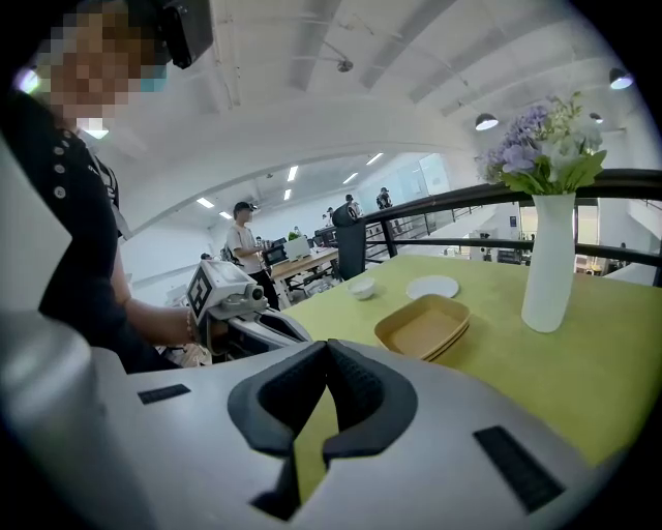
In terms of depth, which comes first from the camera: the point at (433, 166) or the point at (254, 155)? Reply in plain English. Going with the point at (254, 155).
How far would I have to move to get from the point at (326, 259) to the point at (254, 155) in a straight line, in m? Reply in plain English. Around 1.89 m.
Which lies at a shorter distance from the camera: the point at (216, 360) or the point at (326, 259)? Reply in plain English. The point at (216, 360) is nearer.
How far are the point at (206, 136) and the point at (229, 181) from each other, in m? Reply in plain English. roughly 0.91 m
